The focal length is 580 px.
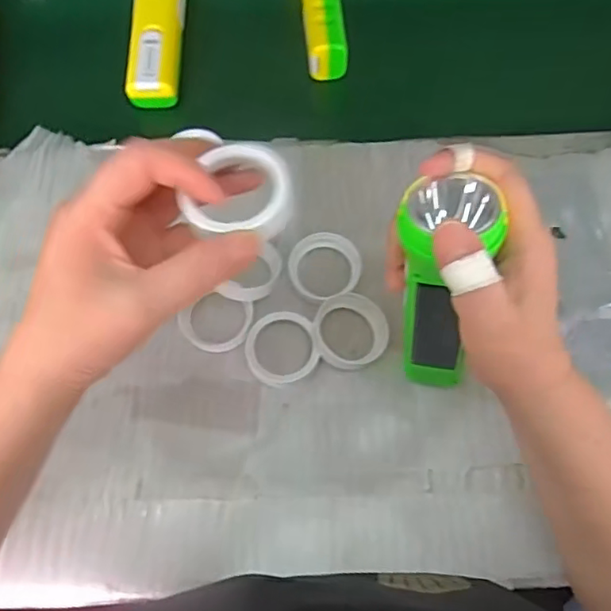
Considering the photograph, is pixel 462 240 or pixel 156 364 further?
pixel 156 364

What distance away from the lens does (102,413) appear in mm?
400

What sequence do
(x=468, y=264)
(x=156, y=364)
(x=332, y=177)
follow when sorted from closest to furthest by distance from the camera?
(x=468, y=264) < (x=156, y=364) < (x=332, y=177)

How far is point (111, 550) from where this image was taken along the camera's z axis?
0.37 metres

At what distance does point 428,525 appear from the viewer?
370mm

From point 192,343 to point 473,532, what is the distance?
0.23 metres

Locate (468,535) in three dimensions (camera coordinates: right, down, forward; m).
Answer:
(0.105, 0.148, 0.370)

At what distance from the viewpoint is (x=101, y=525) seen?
14.60 inches

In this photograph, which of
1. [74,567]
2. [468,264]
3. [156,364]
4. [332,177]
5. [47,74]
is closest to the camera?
[468,264]

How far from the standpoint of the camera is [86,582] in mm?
363

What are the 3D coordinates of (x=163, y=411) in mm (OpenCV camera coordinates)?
(-100, 74, 405)

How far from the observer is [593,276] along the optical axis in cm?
42.5

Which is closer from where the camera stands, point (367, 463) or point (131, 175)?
point (131, 175)

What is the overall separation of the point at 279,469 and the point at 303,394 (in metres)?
0.05

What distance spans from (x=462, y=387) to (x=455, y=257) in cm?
16.7

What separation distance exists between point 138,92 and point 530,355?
36.7 cm

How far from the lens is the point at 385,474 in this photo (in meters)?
0.38

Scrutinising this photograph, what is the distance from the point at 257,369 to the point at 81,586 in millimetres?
175

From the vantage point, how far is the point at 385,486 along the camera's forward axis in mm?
380

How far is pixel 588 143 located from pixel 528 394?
257mm

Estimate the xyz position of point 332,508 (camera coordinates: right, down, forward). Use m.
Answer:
(0.017, 0.133, 0.378)

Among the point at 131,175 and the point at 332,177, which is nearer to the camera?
the point at 131,175

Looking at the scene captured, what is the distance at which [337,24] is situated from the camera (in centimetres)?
46.7
